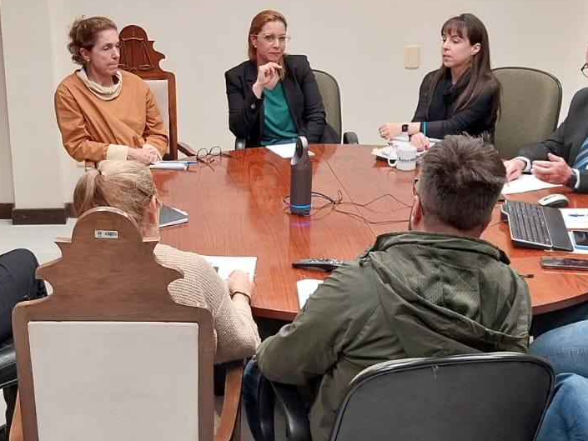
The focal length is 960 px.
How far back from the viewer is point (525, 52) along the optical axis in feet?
18.2

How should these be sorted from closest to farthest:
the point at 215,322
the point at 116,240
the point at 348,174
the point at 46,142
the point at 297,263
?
the point at 116,240 → the point at 215,322 → the point at 297,263 → the point at 348,174 → the point at 46,142

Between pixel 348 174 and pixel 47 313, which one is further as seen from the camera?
pixel 348 174

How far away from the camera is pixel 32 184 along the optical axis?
5216mm

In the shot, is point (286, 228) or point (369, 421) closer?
point (369, 421)

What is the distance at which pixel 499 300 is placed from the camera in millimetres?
2054

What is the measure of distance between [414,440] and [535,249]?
121 cm

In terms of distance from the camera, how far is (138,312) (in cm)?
188

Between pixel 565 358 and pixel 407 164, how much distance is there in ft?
4.65

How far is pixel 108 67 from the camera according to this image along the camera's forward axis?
386cm

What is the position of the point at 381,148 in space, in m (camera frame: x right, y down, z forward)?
(0.38, -0.31, 4.20)

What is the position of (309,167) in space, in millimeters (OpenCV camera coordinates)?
(48, -175, 3194)

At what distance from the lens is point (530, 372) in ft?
6.38

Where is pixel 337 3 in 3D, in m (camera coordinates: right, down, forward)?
(0.23, -1.18, 5.35)

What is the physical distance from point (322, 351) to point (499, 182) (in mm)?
525

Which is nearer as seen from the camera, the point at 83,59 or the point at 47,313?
the point at 47,313

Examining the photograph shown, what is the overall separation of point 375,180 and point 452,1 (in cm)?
207

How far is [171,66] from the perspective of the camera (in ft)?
17.5

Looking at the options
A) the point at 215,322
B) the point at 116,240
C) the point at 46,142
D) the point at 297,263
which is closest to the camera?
the point at 116,240

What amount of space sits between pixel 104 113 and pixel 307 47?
1802 millimetres

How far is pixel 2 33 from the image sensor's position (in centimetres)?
497

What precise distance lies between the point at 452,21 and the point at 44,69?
7.15 feet

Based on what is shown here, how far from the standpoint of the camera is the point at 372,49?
5.45 metres
